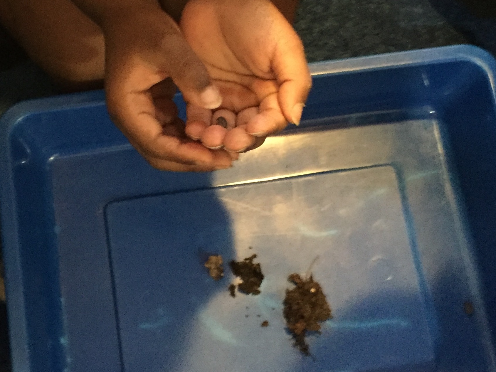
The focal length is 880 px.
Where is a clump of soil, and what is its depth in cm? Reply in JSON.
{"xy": [305, 309], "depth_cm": 63.4}
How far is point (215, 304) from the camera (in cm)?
64.5
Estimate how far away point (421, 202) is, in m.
0.670
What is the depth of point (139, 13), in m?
0.520
